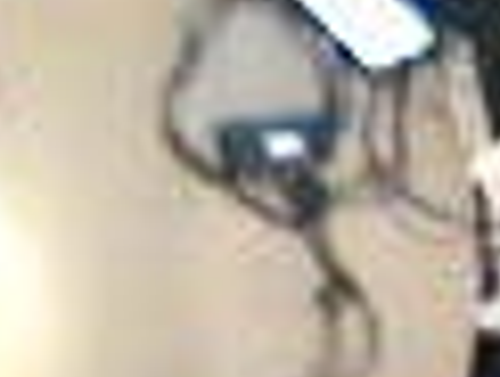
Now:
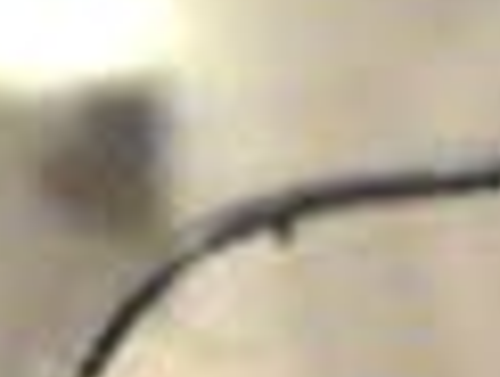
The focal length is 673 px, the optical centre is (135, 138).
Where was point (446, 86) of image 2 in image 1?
[209, 372]
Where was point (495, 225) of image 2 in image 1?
out of view
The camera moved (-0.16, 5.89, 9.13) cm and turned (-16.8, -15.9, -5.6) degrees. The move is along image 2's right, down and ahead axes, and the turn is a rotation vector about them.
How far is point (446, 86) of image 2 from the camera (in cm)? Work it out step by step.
Match in image 1: (209, 372)
Lens distortion: too large to triangulate
Depth by eye ≈ 29.0 cm
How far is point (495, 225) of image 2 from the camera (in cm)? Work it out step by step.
Match in image 1: out of view, so can't triangulate
Depth by eye ≈ 29.9 cm
